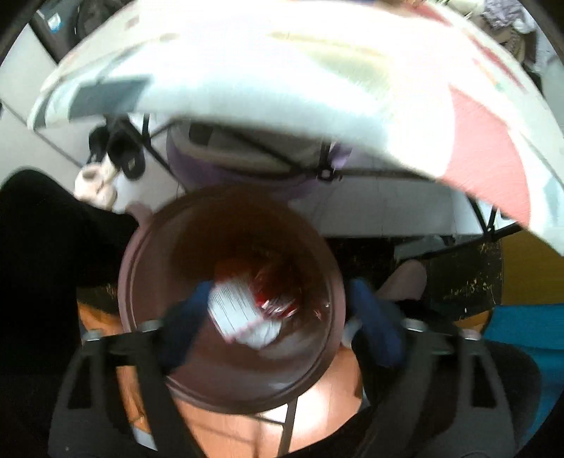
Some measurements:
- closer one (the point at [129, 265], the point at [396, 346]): the point at [396, 346]
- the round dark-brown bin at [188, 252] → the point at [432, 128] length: 32 centimetres
